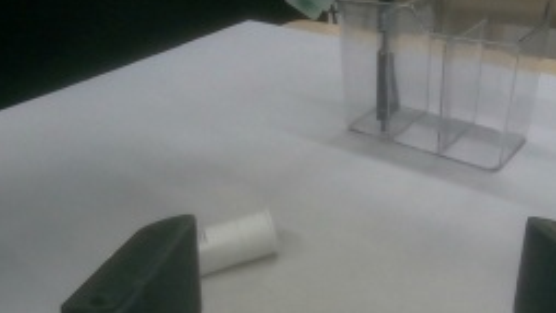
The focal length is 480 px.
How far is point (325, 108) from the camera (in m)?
0.422
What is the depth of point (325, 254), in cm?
26.8
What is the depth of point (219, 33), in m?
0.627
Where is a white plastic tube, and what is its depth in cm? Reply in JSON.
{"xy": [239, 239], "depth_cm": 25.3}
